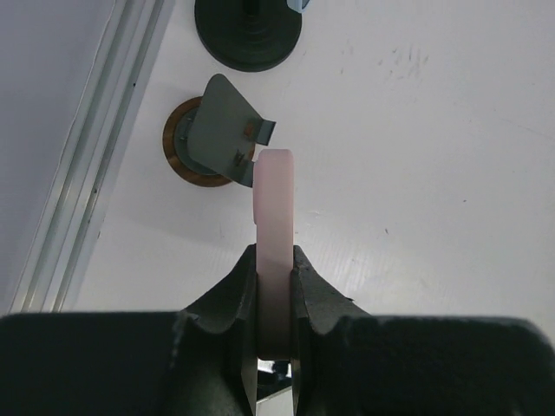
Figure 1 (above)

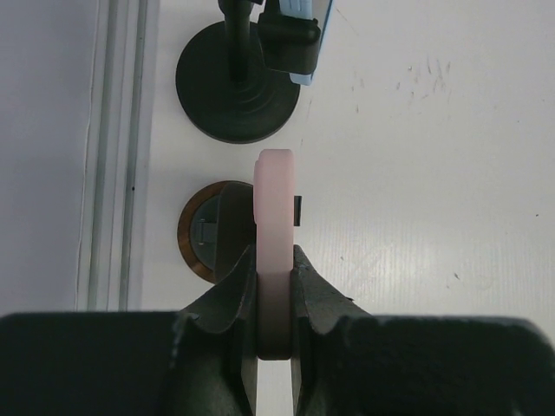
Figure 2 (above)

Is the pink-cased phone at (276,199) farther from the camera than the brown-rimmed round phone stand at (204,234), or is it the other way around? brown-rimmed round phone stand
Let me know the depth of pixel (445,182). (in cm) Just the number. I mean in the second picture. 32.7
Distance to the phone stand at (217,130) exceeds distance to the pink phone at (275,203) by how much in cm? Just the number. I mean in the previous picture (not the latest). 15.4
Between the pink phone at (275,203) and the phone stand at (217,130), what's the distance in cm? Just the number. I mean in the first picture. 17.3
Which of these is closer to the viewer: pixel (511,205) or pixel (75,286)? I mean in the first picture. pixel (75,286)
